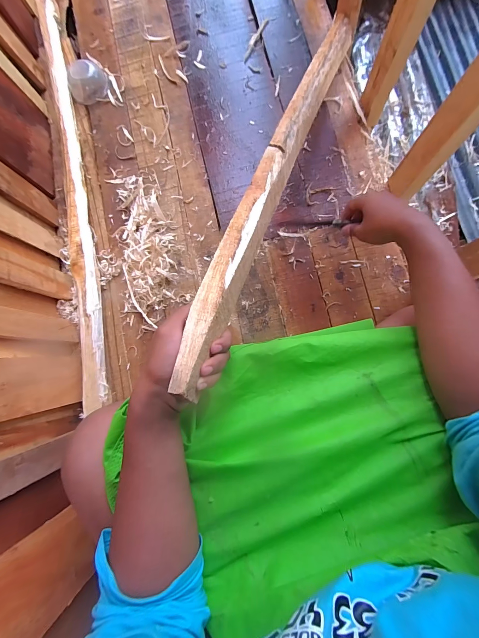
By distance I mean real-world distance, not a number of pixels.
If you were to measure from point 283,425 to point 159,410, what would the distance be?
156mm

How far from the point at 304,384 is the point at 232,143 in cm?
53.5

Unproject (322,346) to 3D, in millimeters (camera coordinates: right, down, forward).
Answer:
(108, 35, 369)

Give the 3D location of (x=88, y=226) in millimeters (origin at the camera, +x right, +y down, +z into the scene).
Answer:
(-322, -198, 599)

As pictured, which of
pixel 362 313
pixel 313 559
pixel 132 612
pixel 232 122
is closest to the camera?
pixel 132 612

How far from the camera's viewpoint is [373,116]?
0.584 metres

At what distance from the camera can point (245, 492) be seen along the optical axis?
0.341 meters

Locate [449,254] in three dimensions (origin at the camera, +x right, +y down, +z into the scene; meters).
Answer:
(0.251, -0.078, 0.340)

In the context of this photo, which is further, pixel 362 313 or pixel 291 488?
pixel 362 313

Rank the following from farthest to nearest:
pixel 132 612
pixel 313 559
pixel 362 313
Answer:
pixel 362 313, pixel 313 559, pixel 132 612

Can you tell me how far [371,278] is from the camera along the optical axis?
560 mm

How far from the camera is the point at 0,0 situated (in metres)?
0.615

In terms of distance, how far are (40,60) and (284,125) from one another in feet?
2.346

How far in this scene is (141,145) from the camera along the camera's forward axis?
64.1 centimetres

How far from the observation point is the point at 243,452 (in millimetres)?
348

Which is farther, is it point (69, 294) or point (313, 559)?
point (69, 294)

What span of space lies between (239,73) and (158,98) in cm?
19.4

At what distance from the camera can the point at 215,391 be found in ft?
1.155

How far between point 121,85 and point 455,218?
1125mm

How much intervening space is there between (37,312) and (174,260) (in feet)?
0.889

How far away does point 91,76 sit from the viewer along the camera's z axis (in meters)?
0.660

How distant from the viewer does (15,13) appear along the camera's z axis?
65.5 centimetres

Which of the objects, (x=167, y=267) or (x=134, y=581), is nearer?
(x=134, y=581)
